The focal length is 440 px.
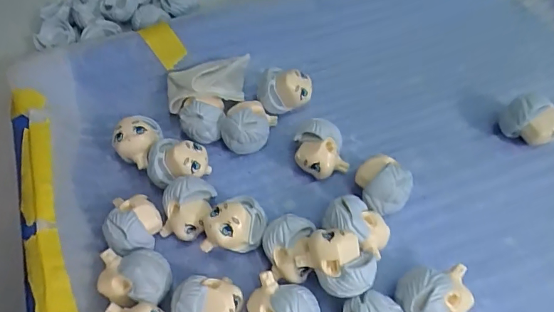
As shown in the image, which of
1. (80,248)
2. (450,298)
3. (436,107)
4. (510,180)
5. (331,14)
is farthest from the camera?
(331,14)

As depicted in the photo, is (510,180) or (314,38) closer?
(510,180)

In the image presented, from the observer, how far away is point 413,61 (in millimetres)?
257

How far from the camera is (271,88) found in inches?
8.93

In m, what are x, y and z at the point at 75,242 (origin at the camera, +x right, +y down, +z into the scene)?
(-0.086, 0.037, 0.189)

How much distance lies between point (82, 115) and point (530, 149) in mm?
228

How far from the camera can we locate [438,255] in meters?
0.195

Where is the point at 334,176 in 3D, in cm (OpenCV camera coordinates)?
(2.8, 1.0, 21.4)

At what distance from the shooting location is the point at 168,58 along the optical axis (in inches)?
9.36

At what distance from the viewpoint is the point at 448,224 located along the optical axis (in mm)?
202

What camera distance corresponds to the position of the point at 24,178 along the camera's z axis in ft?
0.643

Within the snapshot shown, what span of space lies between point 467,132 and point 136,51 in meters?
0.178

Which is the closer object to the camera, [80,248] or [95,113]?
[80,248]

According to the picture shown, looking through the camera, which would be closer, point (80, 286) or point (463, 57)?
point (80, 286)

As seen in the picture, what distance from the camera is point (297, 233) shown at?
182 millimetres

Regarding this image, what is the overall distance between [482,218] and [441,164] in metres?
0.030

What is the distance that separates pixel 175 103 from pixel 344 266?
119mm

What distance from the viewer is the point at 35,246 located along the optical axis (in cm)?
17.8

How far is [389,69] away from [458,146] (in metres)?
0.061

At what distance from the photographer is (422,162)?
21.7 cm

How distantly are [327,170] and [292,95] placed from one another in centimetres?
4.5

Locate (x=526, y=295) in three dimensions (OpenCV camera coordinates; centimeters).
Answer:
(10.4, 5.8, 18.5)

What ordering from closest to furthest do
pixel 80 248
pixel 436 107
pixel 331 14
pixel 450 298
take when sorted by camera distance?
pixel 450 298 → pixel 80 248 → pixel 436 107 → pixel 331 14
